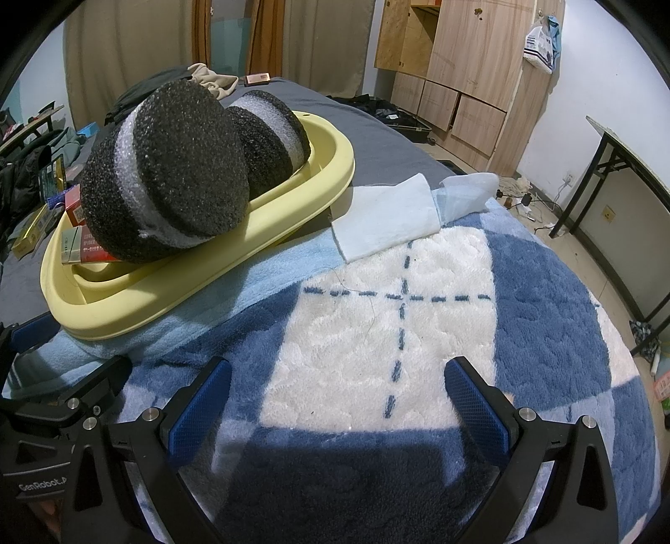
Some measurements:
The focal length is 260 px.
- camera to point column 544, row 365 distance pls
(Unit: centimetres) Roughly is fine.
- 10 centimetres
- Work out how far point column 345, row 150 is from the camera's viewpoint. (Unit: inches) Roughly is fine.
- 6 inches
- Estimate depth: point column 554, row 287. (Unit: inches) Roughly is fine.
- 5 inches
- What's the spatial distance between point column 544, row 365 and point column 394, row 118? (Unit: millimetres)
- 1740 millimetres
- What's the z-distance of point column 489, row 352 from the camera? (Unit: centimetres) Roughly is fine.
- 10 centimetres
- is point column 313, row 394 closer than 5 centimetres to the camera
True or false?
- false
